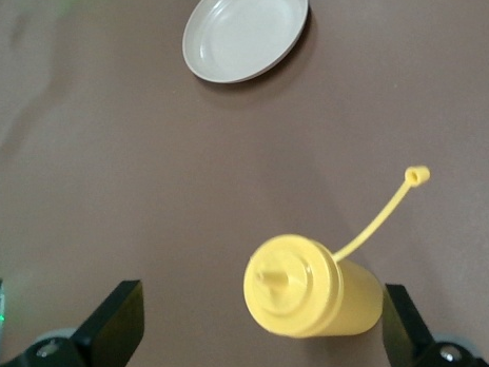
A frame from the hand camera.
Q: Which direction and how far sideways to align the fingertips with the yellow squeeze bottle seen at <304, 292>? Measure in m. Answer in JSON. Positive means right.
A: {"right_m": 0.018}
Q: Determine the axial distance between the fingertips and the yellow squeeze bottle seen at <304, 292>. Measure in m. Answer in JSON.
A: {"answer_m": 0.075}
